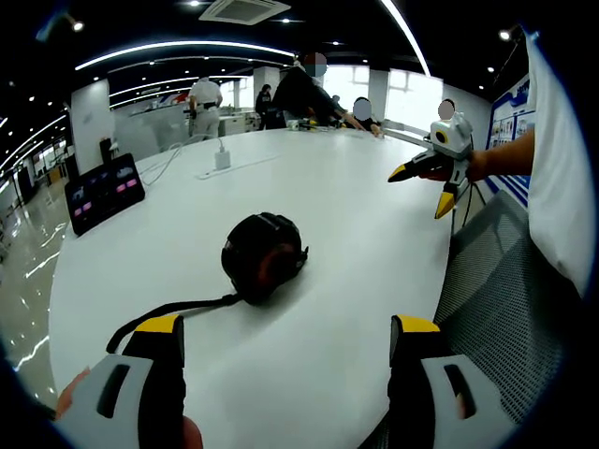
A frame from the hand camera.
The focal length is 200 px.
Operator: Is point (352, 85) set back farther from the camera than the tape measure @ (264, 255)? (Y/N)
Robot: Y
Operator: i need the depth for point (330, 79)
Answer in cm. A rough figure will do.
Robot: 502 centimeters
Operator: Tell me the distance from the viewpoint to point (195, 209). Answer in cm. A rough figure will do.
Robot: 36 centimeters
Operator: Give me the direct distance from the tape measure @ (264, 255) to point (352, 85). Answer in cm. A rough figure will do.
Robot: 658 centimeters
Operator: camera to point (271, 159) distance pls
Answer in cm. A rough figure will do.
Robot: 64 centimeters
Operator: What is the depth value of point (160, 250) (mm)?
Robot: 258 millimeters
